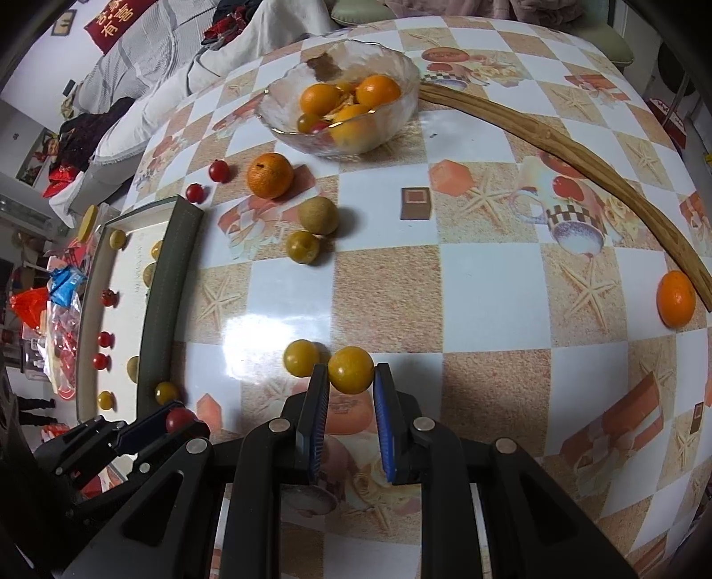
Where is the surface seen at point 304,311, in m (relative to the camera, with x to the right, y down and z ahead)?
(-0.028, 0.005, 0.172)

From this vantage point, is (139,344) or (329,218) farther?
(139,344)

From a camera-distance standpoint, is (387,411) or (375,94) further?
(375,94)

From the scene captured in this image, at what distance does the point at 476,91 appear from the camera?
16.9 cm

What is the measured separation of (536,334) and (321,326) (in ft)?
0.420

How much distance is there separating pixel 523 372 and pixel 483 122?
184 millimetres

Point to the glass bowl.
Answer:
(338, 96)

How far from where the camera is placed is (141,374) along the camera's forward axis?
172mm

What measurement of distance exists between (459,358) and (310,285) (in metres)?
0.101

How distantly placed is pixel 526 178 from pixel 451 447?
17.5 cm

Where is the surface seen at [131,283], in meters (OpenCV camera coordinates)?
(-0.253, -0.025, 0.244)

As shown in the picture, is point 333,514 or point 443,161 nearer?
point 333,514

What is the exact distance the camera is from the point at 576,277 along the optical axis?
12.4cm

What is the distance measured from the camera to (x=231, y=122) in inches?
10.11

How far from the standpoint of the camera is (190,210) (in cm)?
21.2

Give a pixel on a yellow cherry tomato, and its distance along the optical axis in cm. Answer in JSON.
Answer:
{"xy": [350, 370], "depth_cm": 11.2}

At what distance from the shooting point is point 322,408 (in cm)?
9.3

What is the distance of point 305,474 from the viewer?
0.215ft

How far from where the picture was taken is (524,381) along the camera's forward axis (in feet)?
0.409
